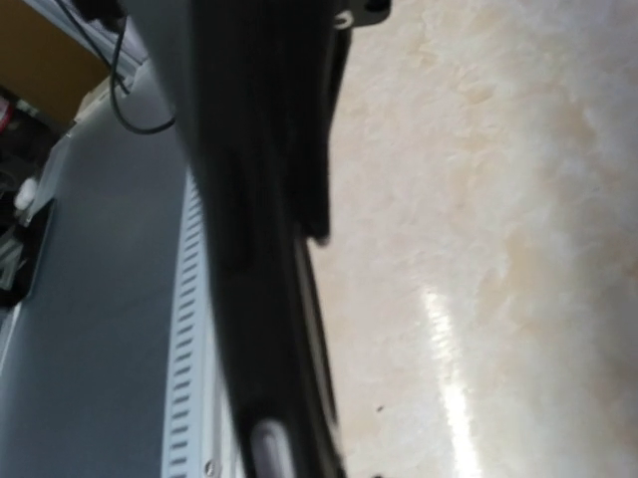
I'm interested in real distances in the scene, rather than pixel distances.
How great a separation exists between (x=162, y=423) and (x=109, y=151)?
425mm

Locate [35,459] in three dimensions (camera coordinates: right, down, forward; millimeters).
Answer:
(-265, 210, 425)

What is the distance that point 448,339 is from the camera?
0.243m

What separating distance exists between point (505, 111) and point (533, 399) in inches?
6.53

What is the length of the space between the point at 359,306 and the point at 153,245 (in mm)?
243

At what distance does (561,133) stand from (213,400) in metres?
0.263

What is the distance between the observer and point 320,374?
3.16 inches

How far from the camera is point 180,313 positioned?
0.382 metres

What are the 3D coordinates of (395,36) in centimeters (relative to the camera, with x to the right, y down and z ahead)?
(6.4, -15.9, 38.1)

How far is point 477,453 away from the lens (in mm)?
209

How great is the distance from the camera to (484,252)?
252mm

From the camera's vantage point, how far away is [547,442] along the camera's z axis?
193mm

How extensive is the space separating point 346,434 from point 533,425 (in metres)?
0.096

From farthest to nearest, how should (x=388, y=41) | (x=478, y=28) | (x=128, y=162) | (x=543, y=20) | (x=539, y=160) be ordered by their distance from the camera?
1. (x=128, y=162)
2. (x=388, y=41)
3. (x=478, y=28)
4. (x=543, y=20)
5. (x=539, y=160)

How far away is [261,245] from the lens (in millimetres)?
72

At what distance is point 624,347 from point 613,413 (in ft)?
0.093

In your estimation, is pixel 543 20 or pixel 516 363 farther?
pixel 543 20

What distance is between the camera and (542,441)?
194 mm

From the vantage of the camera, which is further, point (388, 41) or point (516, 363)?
point (388, 41)

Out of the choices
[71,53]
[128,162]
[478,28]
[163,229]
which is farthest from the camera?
[71,53]

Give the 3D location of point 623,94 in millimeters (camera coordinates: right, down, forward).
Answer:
(164, -77, 239)

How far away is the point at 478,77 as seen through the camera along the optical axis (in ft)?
1.009

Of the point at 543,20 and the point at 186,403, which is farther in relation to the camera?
the point at 186,403
